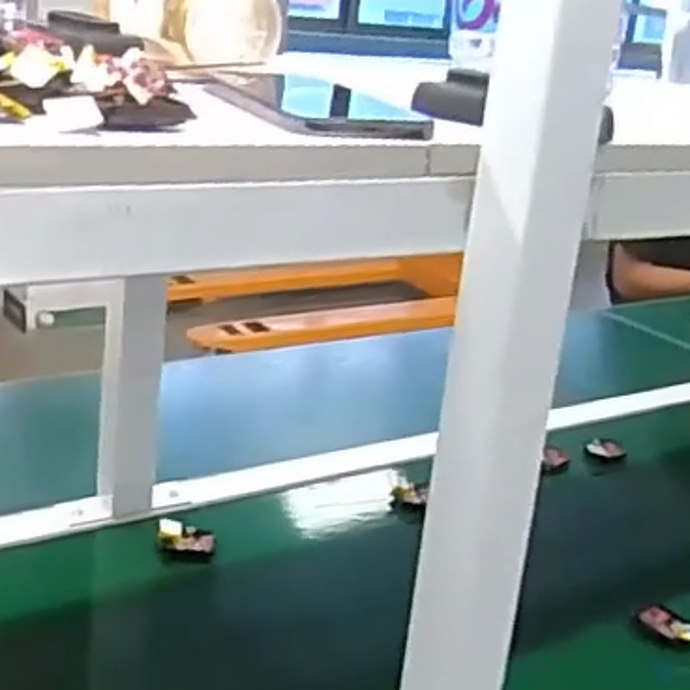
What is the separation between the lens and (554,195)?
19.14 inches

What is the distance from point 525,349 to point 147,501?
0.507m

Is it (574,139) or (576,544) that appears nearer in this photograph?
(574,139)

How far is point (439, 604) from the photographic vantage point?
57.6 cm

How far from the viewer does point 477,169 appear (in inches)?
19.92

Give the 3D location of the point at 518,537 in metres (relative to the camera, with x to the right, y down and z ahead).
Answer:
(0.090, 0.099, 0.559)

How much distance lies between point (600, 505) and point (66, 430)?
690 mm

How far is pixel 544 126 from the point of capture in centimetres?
47.3

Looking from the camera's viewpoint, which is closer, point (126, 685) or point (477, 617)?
point (477, 617)

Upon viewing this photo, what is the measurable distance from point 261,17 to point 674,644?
566mm

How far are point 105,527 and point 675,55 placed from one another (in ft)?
2.117

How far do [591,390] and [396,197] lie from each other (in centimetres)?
149.3

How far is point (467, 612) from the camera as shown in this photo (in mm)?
574

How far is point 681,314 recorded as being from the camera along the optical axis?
5.311 feet

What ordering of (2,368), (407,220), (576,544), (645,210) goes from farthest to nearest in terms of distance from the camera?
(2,368)
(645,210)
(576,544)
(407,220)

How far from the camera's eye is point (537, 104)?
0.475 m

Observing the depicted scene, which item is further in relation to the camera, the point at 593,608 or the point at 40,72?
the point at 593,608

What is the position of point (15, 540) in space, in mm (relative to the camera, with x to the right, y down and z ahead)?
(-286, 169, 917)

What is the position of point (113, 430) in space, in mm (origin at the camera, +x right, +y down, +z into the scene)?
(-200, 72, 904)

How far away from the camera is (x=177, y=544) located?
2.908 feet

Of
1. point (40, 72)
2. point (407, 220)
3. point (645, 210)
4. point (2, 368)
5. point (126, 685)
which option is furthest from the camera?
point (2, 368)

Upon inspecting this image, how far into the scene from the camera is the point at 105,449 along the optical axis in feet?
2.992

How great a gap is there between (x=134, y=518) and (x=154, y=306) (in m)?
0.192
